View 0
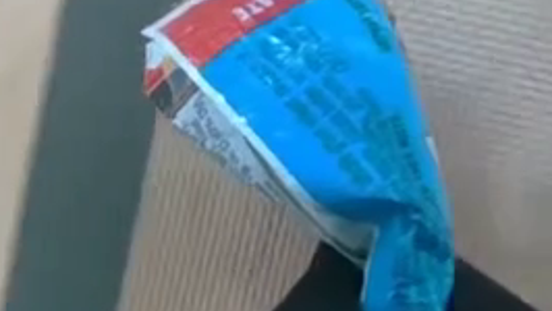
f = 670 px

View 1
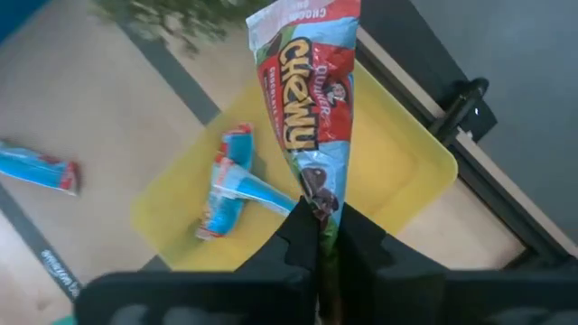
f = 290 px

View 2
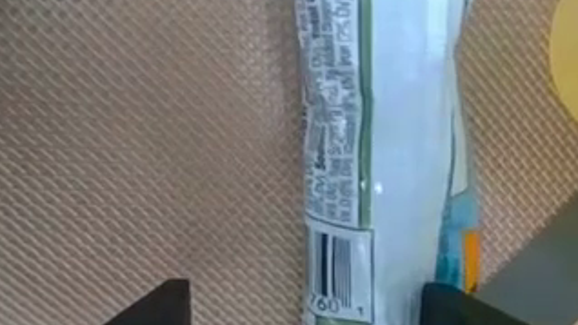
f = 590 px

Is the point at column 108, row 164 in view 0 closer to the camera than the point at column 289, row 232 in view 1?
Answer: No
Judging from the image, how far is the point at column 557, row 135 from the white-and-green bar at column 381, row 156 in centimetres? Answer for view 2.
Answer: Approximately 5.0 cm
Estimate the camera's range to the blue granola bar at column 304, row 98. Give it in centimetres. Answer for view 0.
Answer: Approximately 8.5 cm
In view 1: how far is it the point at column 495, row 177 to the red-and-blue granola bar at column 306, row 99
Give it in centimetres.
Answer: Approximately 30.3 cm
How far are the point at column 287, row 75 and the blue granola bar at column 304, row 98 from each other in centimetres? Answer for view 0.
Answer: Approximately 0.4 cm
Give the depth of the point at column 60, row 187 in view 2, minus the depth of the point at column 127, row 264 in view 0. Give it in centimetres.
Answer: -2.5 cm
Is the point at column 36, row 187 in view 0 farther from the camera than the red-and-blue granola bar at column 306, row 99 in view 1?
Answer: Yes
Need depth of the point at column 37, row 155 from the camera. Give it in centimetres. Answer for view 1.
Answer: Approximately 34.9 cm
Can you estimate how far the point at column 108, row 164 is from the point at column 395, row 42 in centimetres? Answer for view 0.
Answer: Approximately 6.7 cm
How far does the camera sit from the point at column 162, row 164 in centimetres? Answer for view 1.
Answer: Approximately 34.6 cm
